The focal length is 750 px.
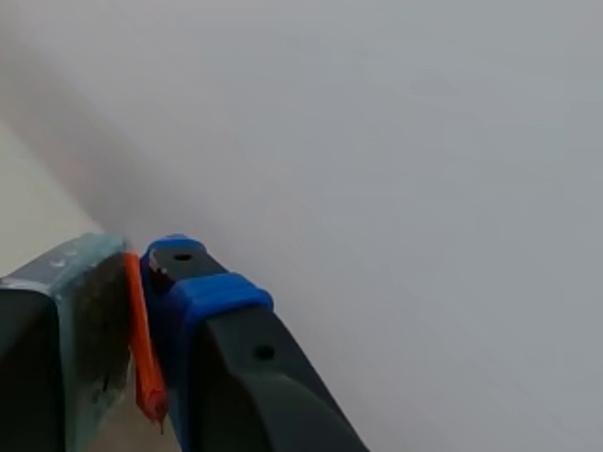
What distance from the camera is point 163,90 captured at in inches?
28.05

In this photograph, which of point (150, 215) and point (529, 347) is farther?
point (150, 215)

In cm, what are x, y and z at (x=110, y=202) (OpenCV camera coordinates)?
(-20.2, -2.5, 77.3)

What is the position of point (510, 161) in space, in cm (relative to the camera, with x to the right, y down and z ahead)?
(15.8, -4.9, 60.0)

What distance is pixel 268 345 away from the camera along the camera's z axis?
9.3 centimetres

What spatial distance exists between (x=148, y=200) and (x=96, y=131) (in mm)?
91

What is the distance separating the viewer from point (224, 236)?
2.371 ft

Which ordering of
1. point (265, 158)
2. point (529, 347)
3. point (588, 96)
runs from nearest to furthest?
point (588, 96)
point (529, 347)
point (265, 158)

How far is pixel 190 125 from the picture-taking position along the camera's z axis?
2.330ft

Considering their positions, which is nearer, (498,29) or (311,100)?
(498,29)

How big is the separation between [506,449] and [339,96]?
0.332 m

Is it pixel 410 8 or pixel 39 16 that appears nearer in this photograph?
pixel 410 8

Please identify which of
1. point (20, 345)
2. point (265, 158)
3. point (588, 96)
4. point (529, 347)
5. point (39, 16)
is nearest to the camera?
point (20, 345)

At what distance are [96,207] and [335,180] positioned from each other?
275 millimetres

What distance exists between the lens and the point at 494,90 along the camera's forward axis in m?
0.592

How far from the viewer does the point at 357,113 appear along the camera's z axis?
640 mm

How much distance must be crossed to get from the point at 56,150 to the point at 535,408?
53.3cm

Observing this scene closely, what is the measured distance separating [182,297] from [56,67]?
721mm

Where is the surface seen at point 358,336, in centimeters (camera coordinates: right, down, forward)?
(5.0, 10.0, 68.9)

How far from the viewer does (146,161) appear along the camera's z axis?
741 mm

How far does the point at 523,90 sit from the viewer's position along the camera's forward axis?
1.916 ft

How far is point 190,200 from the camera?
2.396ft

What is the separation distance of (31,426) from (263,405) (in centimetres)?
3.5
